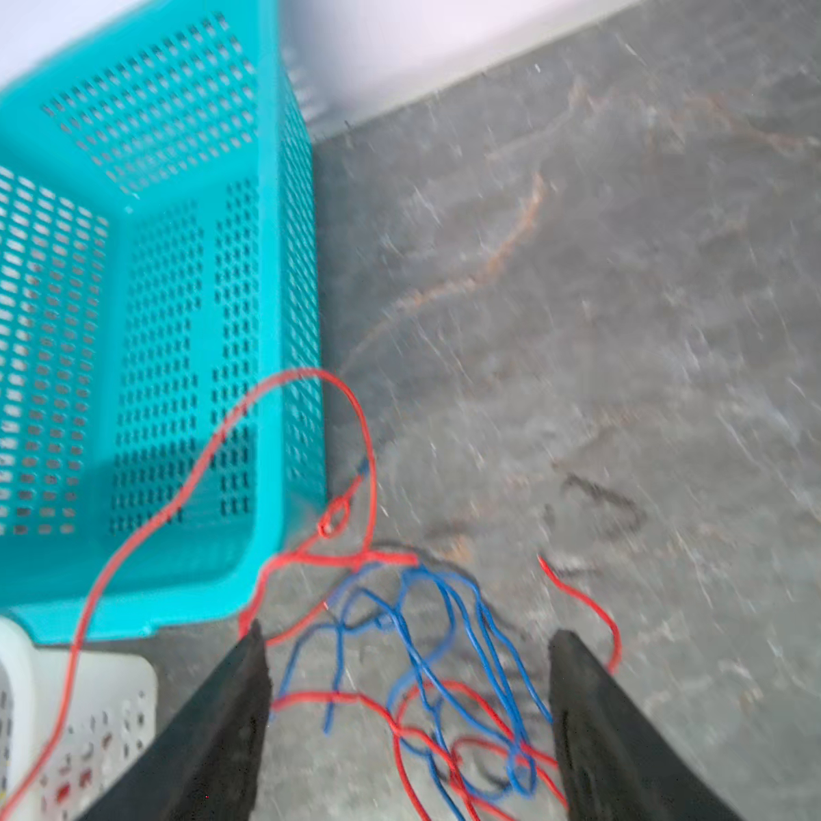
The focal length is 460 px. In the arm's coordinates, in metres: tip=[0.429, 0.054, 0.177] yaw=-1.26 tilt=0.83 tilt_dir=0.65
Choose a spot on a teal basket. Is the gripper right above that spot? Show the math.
Teal basket: at (124, 297)
Spot straight below the gripper: (509, 591)
Error right in the image: about -0.308 m
Error up in the image: about 0.213 m
Image right, in the arm's axes = (cos(yaw), sin(yaw)) = (cos(-1.26), sin(-1.26)) = (0.306, -0.952)
Image up, in the arm's axes = (-sin(yaw), cos(yaw)) = (0.952, 0.306)
Move = error right * image right + error up * image up = -0.308 * (0.306, -0.952) + 0.213 * (0.952, 0.306) = (0.109, 0.358) m
Goal = tip + move = (0.429, 0.054) + (0.109, 0.358) = (0.538, 0.412) m
Distance to move = sqrt(0.109^2 + 0.358^2) = 0.374 m
Lined up (within 0.02 m)? 0.374 >= 0.02, so no
